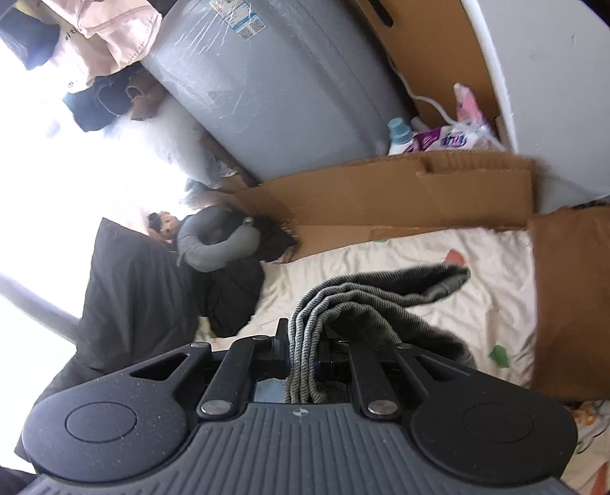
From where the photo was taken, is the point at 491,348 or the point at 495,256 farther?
the point at 495,256

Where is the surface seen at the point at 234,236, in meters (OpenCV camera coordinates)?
(-0.226, -0.069, 0.923)

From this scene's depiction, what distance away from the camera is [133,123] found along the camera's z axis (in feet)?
2.349

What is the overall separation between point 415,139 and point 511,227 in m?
0.288

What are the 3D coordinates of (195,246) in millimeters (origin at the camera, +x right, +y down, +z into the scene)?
(-355, -36, 889)

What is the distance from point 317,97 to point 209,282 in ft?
2.180

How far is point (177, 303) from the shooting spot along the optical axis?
35.16 inches

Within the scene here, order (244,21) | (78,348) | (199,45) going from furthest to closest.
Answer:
(78,348), (199,45), (244,21)

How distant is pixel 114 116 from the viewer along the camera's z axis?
71.0 centimetres

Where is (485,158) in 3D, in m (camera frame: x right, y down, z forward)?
(0.341, -0.185, 0.425)

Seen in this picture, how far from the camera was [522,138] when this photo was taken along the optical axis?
1.125ft

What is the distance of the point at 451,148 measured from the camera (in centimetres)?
49.5

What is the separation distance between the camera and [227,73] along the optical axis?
21.31 inches

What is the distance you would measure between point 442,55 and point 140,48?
0.750 m

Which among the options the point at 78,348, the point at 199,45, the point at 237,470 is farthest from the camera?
the point at 78,348

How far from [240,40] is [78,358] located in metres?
1.050

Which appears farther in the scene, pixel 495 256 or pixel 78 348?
pixel 78 348

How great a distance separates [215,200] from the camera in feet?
3.260

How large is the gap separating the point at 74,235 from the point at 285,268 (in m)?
0.774

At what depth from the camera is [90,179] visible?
789 mm

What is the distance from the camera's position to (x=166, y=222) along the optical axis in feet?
3.116

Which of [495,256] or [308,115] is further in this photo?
[308,115]

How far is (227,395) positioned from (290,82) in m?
0.618
